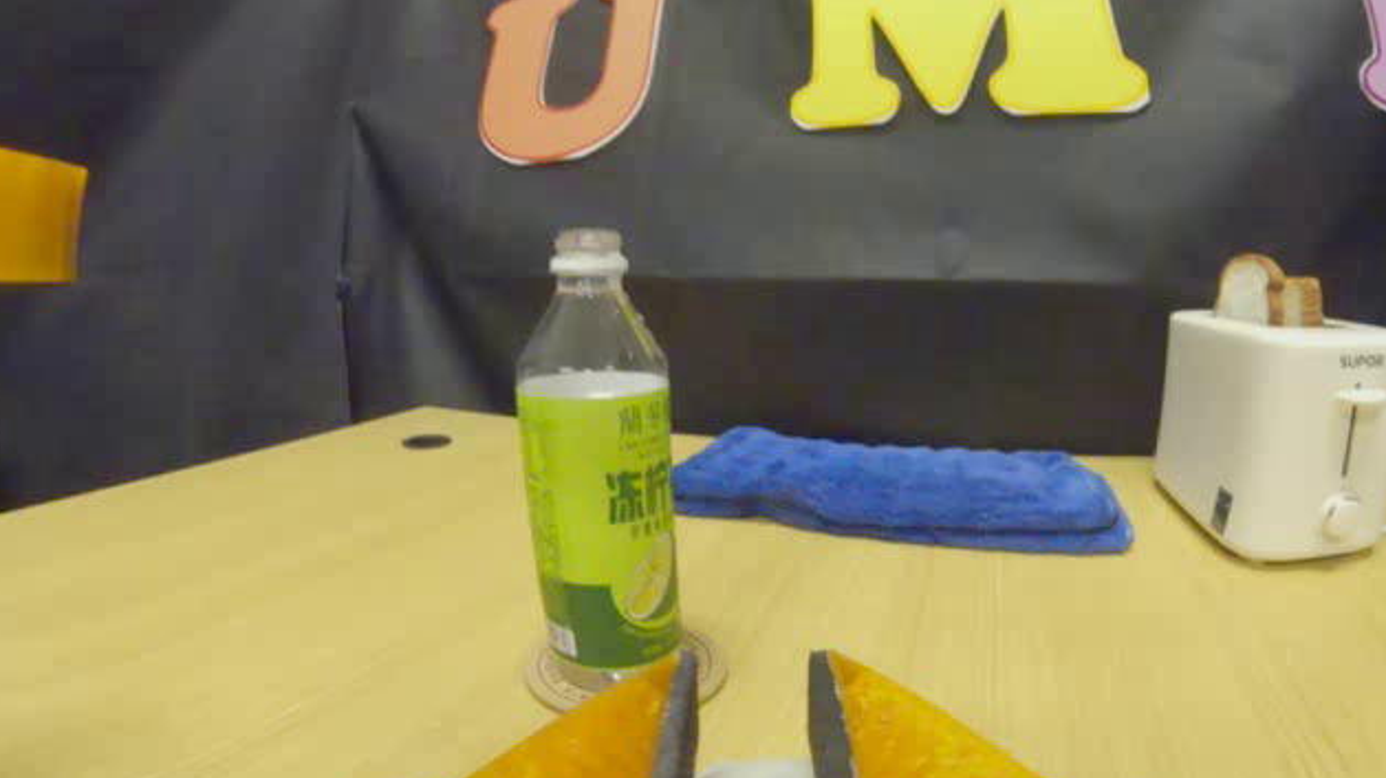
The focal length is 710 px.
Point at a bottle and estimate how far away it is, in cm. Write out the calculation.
Pixel: (598, 508)
Edges: (522, 461), (672, 452)
Size in the image = sqrt((672 - 522)^2 + (461 - 452)^2) = 150 px
Physical size: about 6.0 cm
Distance from the camera = focal length * physical size / size in the image = 710 * 6.0 / 150 = 28.4 cm
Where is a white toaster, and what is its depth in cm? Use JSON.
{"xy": [1283, 433], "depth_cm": 34.4}
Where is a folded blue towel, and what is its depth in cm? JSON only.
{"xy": [902, 490], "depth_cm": 52.3}
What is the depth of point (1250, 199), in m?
0.52
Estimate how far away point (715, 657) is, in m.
0.32
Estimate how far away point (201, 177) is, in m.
0.85
